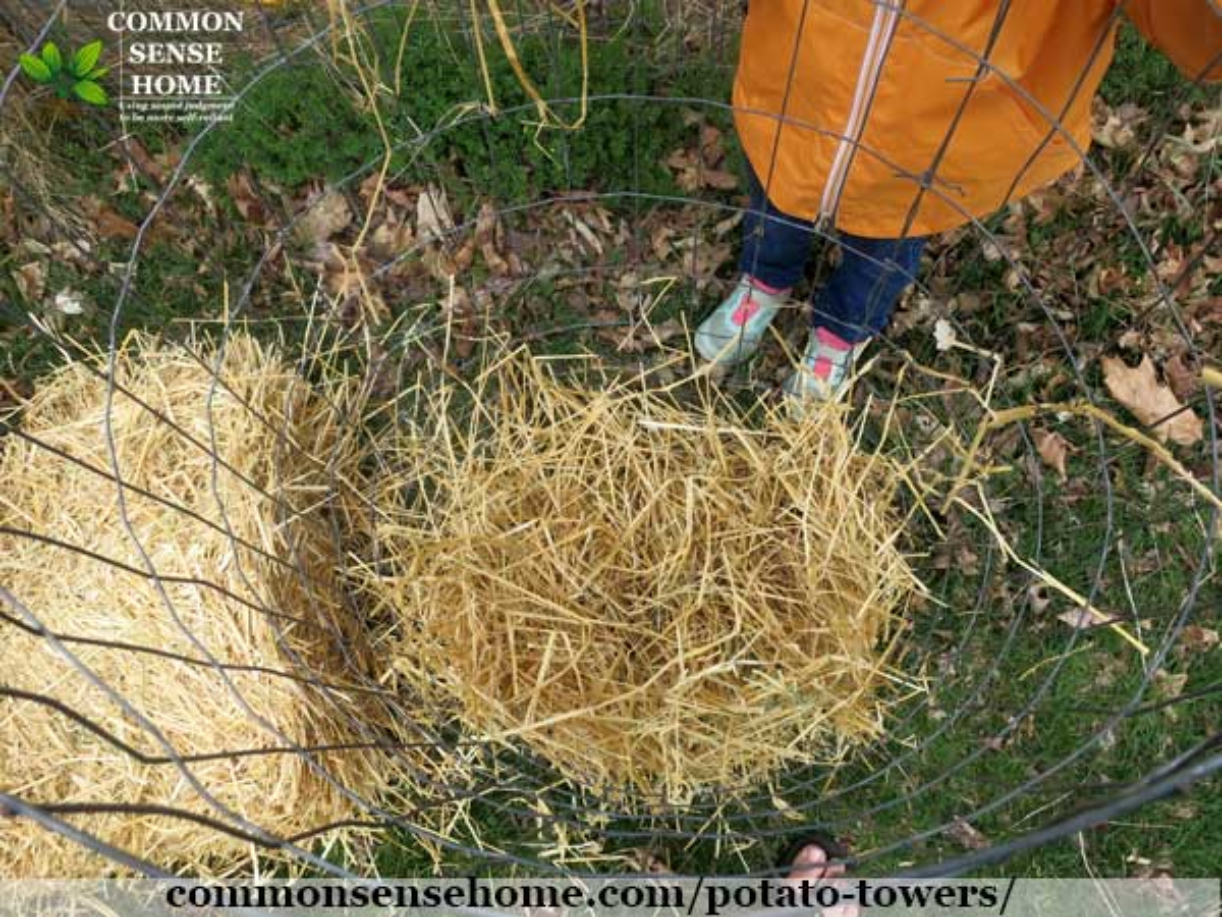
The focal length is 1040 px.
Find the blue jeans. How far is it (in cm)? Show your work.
Location: (846, 284)
Edge pixels: (744, 229), (899, 300)
Apparent span = √((899 - 744)² + (300 - 229)²) = 170 px
Actual span ≈ 21.5 cm
Depth = focal length × actual span / apparent span = 1040 × 21.5 / 170 = 131.5 cm
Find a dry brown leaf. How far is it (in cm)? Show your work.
Location: (1151, 402)
Edge pixels: (1104, 359), (1198, 441)
Apparent span = √((1198 - 1104)² + (441 - 359)²) = 125 px
Actual span ≈ 17.3 cm
Depth = focal length × actual span / apparent span = 1040 × 17.3 / 125 = 143.9 cm
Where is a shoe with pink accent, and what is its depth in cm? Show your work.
Location: (740, 322)
Edge pixels: (707, 359), (770, 288)
Apparent span = √((770 - 707)² + (359 - 288)²) = 95 px
Actual span ≈ 13.1 cm
Depth = focal length × actual span / apparent span = 1040 × 13.1 / 95 = 143.4 cm
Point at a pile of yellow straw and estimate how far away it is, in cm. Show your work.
Location: (640, 575)
Edge pixels: (379, 498), (893, 644)
Apparent span = √((893 - 379)² + (644 - 498)²) = 534 px
Actual span ≈ 61.5 cm
Depth = focal length × actual span / apparent span = 1040 × 61.5 / 534 = 119.8 cm
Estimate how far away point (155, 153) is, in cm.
155.2
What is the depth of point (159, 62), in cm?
151.1
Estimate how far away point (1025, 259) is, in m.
1.493
